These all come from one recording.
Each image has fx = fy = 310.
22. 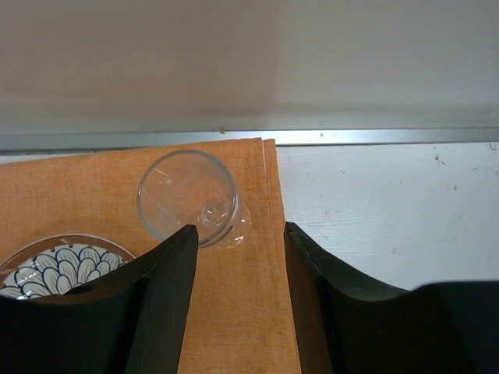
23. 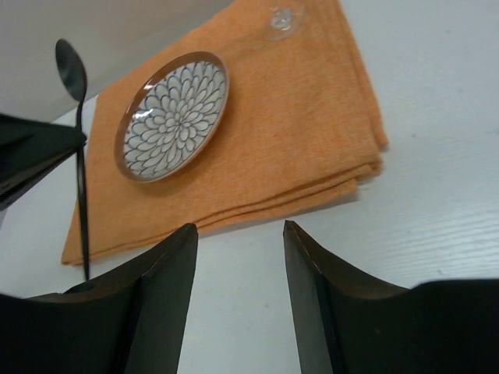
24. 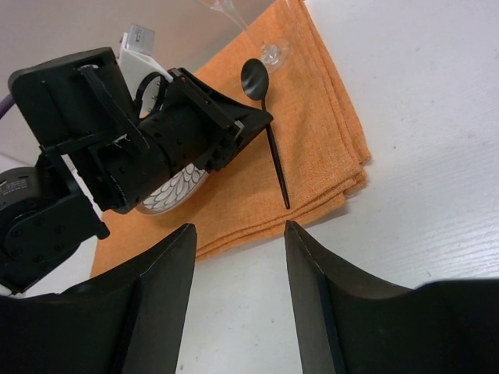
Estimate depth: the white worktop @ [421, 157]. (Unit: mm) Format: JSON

{"estimate_mm": 274}

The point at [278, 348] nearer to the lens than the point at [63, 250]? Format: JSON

{"estimate": false}

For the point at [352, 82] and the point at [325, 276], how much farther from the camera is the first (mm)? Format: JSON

{"estimate_mm": 274}

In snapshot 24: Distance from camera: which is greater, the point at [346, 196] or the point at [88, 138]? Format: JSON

{"estimate": "point at [346, 196]"}

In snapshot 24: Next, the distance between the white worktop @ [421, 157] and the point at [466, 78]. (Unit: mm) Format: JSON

{"estimate_mm": 85}

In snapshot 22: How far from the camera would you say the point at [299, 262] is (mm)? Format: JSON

{"estimate_mm": 100}

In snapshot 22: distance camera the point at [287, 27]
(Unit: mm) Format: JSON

{"estimate_mm": 234}

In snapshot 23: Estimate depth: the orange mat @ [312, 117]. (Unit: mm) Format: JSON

{"estimate_mm": 309}

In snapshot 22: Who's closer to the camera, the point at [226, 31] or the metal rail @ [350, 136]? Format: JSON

{"estimate": "point at [226, 31]"}

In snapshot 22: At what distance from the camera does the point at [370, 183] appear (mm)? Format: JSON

{"estimate_mm": 400}

